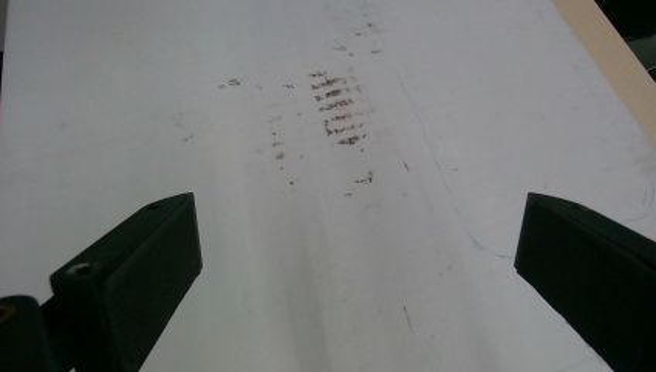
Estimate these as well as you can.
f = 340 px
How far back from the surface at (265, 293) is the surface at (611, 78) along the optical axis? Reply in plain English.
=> Close to 11.1 cm.
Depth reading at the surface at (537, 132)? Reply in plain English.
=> About 28.3 cm from the camera.
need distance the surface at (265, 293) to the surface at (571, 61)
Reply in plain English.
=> 34.9 cm
